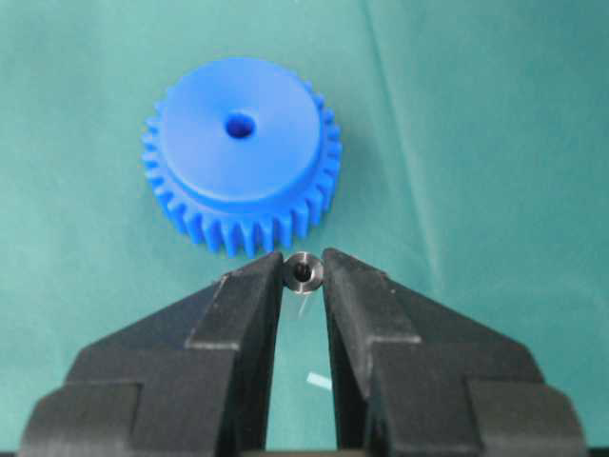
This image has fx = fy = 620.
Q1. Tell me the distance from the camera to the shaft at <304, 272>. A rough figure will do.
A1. ~167 millimetres

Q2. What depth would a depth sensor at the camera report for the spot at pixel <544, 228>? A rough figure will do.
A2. ~292 millimetres

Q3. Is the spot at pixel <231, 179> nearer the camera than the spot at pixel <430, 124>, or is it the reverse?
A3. the spot at pixel <231, 179>

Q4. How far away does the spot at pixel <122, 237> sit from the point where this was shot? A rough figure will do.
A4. ~288 millimetres

